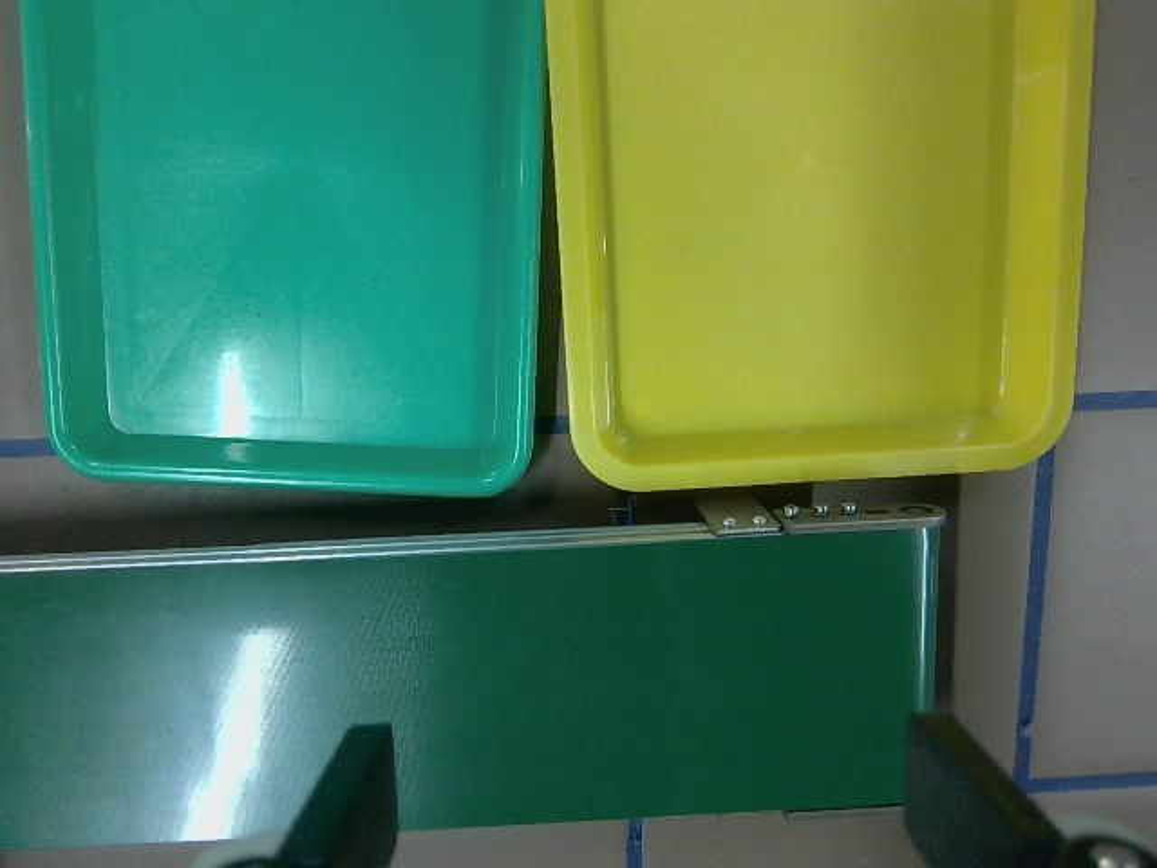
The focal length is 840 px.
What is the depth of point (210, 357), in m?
0.451
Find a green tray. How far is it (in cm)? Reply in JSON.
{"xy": [286, 198], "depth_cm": 43.6}
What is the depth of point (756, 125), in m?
0.434
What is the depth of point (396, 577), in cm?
40.6
